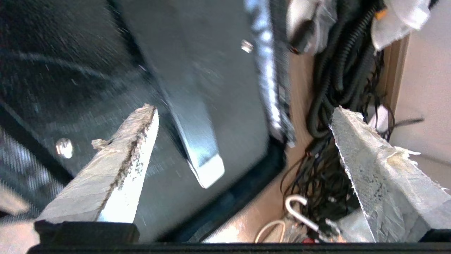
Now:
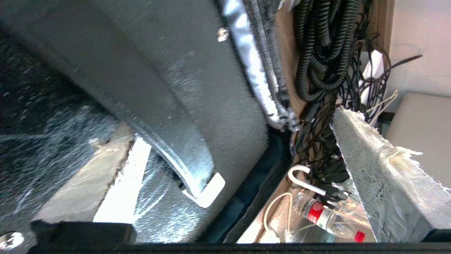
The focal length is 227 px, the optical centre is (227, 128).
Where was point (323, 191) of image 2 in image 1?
[316, 225]
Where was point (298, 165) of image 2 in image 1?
[296, 195]
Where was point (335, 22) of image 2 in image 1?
[350, 73]
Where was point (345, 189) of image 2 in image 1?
[338, 227]
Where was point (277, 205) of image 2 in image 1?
[269, 232]
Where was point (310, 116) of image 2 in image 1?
[315, 151]
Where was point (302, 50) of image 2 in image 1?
[317, 90]
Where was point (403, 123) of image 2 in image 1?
hidden
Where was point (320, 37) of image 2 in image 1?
[334, 83]
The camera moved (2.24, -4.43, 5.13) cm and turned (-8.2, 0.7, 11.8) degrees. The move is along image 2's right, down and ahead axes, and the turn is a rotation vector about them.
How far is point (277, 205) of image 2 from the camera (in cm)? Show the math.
Match in image 1: (269, 232)
Lens distortion: small
Corrected for the turn = (269, 232) rotated by (8.2, -0.7, -11.8) degrees = (280, 185)
Parallax in y = 185 − 205 = -20 px
Pixels from centre = 185 − 128 = 57 px
Depth = (focal length × move down − pixels from centre × move ahead) ÷ parallax = (227 × (-4.43) − 57 × 5.13) ÷ (-20) = (-1005.61 − 292.41) ÷ (-20) = -1298.02 ÷ (-20) = 64.9 cm
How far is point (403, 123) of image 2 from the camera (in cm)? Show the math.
Match in image 1: hidden, so can't triangulate
Depth ≈ 76.7 cm
